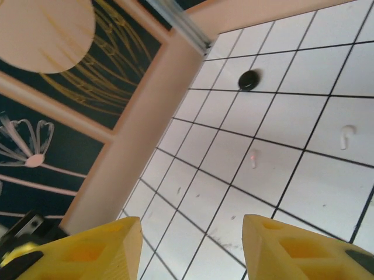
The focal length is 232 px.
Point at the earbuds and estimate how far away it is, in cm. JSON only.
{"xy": [252, 159], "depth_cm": 41.7}
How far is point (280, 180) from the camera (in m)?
0.367
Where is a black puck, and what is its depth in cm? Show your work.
Position in the image: (251, 79)
Endpoints: (240, 88), (256, 73)
Apparent size = √((256 - 240)² + (88 - 73)²) = 22 px
Actual size ≈ 4.7 cm
Depth = focal length × actual size / apparent size = 232 × 4.7 / 22 = 49.6 cm
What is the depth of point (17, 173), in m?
0.562
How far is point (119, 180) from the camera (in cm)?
70.9
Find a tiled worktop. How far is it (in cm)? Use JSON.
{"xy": [304, 105], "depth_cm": 39.5}
